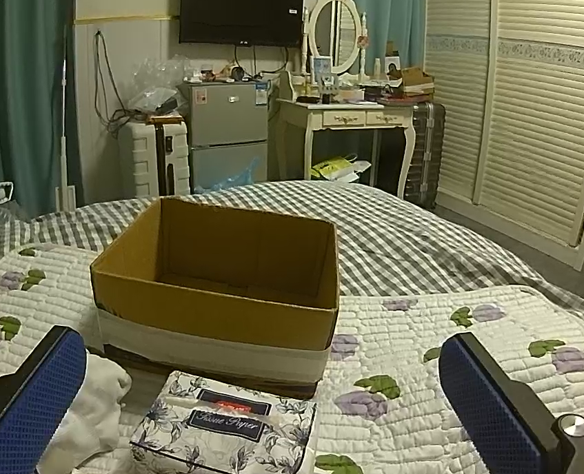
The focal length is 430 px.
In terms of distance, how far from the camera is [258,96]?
1.968 meters

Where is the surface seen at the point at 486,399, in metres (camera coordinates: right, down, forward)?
(0.046, 0.038, 0.087)

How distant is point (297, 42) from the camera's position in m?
2.263

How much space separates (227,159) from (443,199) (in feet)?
4.983

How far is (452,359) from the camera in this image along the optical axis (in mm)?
106

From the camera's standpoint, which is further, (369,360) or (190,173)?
(190,173)

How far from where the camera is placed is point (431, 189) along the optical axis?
262.6 cm

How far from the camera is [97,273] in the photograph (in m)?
0.335

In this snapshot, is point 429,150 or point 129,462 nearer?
point 129,462

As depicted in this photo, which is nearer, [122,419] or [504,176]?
[122,419]

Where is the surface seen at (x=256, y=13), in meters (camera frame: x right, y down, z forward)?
(-0.178, -1.209, 2.077)

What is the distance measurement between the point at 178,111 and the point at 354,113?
0.917 metres

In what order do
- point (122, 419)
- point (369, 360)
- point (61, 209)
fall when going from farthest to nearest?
point (61, 209)
point (369, 360)
point (122, 419)

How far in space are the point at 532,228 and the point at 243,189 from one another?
2.006 meters

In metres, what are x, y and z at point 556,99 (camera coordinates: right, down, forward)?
(1.428, -0.699, 1.866)

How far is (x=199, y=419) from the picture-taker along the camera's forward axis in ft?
0.857

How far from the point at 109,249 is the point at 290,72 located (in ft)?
7.057

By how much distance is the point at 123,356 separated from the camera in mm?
375

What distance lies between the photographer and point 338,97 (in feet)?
7.315

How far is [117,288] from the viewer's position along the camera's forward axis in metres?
0.338

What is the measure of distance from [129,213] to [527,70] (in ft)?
7.387

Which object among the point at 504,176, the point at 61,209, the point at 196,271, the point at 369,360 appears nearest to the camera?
the point at 369,360

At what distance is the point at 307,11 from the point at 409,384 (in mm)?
2365
